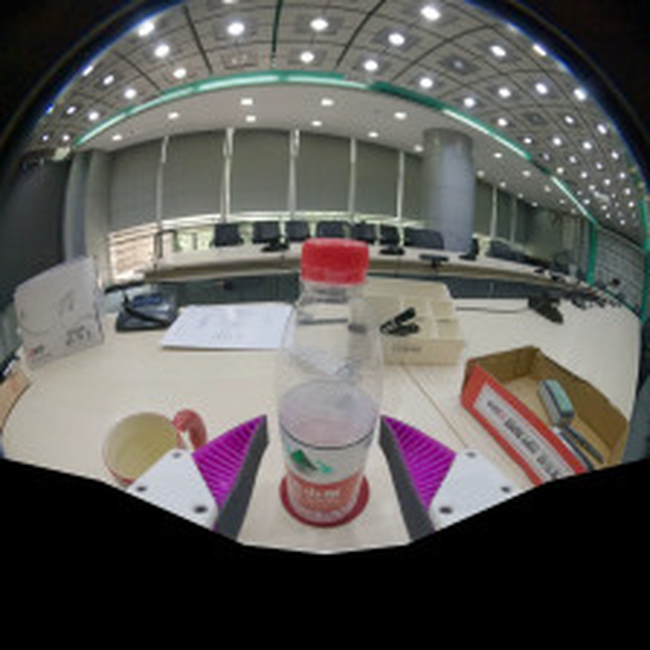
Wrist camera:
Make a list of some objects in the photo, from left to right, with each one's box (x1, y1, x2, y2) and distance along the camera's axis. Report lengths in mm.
ceramic mug: [102, 409, 206, 485], 142 mm
black desk phone: [116, 293, 177, 331], 559 mm
white paper sheet: [160, 305, 293, 348], 539 mm
black office chair: [209, 223, 244, 247], 4112 mm
black office chair: [252, 221, 281, 244], 4344 mm
plastic bottle with red cap: [276, 238, 383, 525], 118 mm
black office chair: [284, 221, 310, 241], 4572 mm
black office chair: [316, 221, 345, 238], 4638 mm
black office chair: [351, 223, 377, 244], 5096 mm
cardboard box: [363, 279, 467, 366], 419 mm
black office chair: [380, 223, 400, 247], 5463 mm
black office chair: [403, 229, 444, 250], 3072 mm
black office chair: [485, 241, 514, 261], 3037 mm

